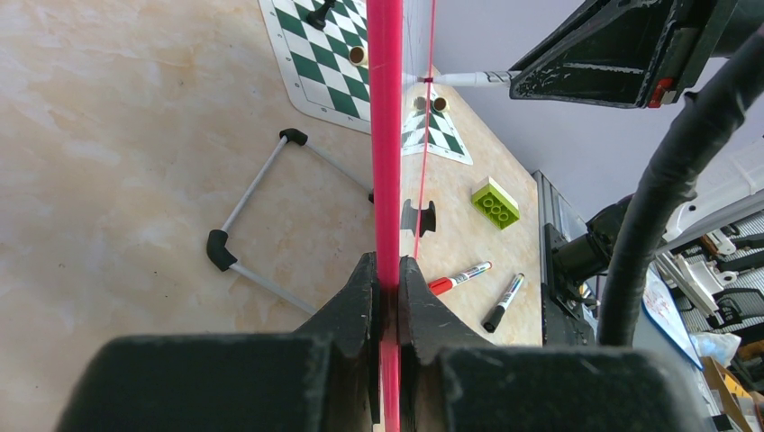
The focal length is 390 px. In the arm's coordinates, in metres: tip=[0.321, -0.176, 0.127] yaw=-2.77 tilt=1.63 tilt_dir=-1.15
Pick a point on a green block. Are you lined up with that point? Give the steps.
Green block: at (495, 202)
Going straight down, the gripper lands at: (259, 366)
Gap right in the picture: about 0.268 m
Gap up in the picture: about 0.298 m
Picture right, in the arm's axes = (cos(yaw), sin(yaw)) = (cos(-2.77), sin(-2.77)) = (-0.932, -0.363)
Picture up, in the arm's axes = (-sin(yaw), cos(yaw)) = (0.363, -0.932)
Move = gap right * picture right + gap up * picture up = 0.268 * (-0.932, -0.363) + 0.298 * (0.363, -0.932) = (-0.142, -0.375) m
New position = tip + move = (0.321, -0.176) + (-0.142, -0.375) = (0.179, -0.551) m
Length of the move = sqrt((-0.142)^2 + (-0.375)^2) = 0.401 m
Lined up (within 0.02 m)? 0.401 >= 0.02, so no
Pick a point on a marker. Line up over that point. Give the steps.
Marker: at (495, 319)
Going straight down, the gripper lands at: (259, 366)
Gap right in the picture: about 0.235 m
Gap up in the picture: about 0.116 m
Picture right, in the arm's axes = (cos(yaw), sin(yaw)) = (cos(-2.77), sin(-2.77)) = (-0.932, -0.363)
Picture up, in the arm's axes = (-sin(yaw), cos(yaw)) = (0.363, -0.932)
Move = gap right * picture right + gap up * picture up = 0.235 * (-0.932, -0.363) + 0.116 * (0.363, -0.932) = (-0.177, -0.193) m
New position = tip + move = (0.321, -0.176) + (-0.177, -0.193) = (0.144, -0.369) m
Length of the move = sqrt((-0.177)^2 + (-0.193)^2) = 0.262 m
Lined up before the move (within 0.02 m)? 0.262 >= 0.02, so no
